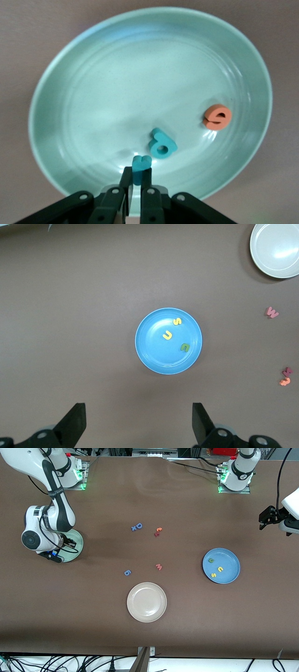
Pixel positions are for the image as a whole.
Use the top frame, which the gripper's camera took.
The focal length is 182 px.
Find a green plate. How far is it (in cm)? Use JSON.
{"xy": [93, 93], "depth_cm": 14.6}
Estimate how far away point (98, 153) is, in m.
0.175
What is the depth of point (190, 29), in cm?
12.4
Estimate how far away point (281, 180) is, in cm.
25.4
